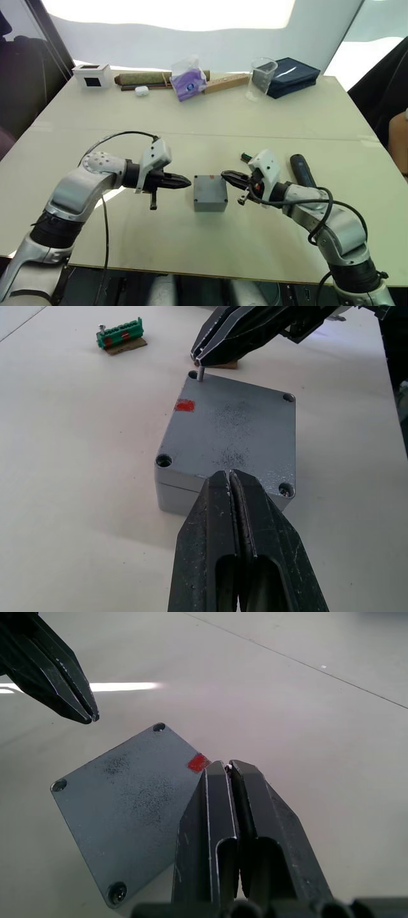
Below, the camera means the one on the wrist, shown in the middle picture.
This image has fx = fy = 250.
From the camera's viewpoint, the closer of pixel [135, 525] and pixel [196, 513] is pixel [196, 513].
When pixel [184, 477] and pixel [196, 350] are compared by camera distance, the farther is pixel [196, 350].
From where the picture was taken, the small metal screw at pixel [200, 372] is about 5.4 in away.
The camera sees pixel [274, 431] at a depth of 5.4 in.
